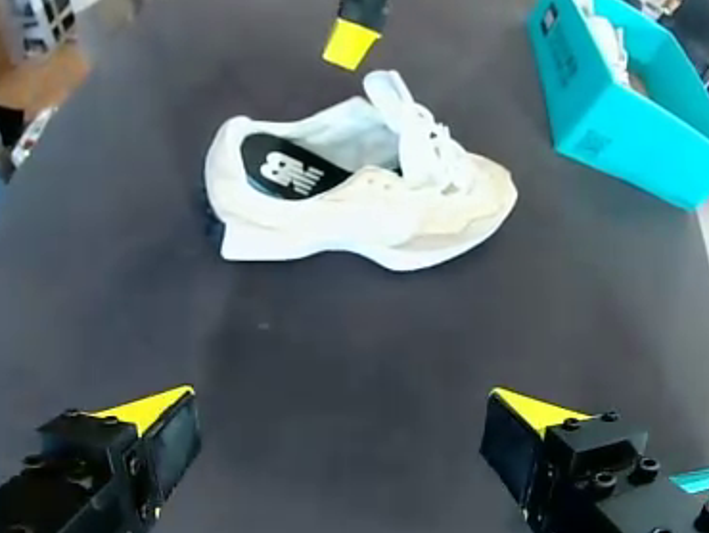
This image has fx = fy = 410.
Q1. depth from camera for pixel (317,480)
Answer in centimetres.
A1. 28.7cm

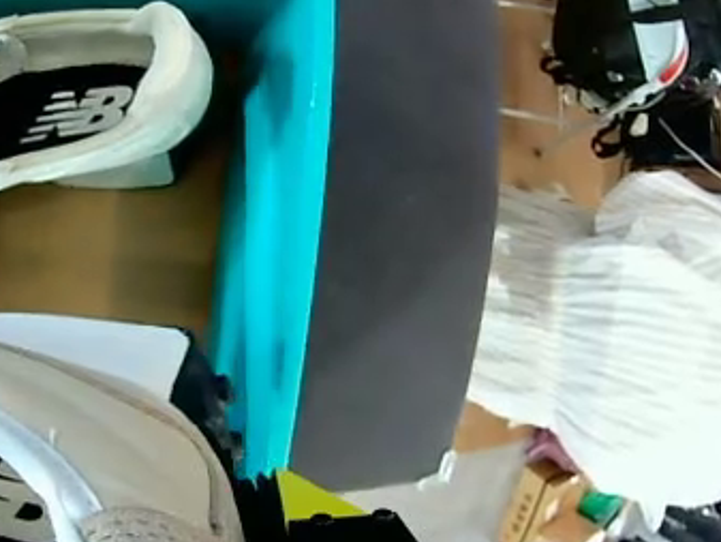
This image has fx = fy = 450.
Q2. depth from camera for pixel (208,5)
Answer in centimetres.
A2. 19.3cm

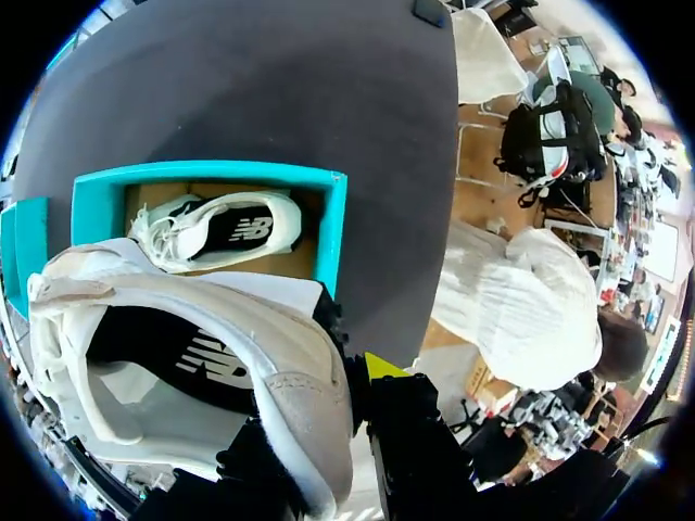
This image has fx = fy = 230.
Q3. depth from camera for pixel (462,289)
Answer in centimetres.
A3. 59.3cm

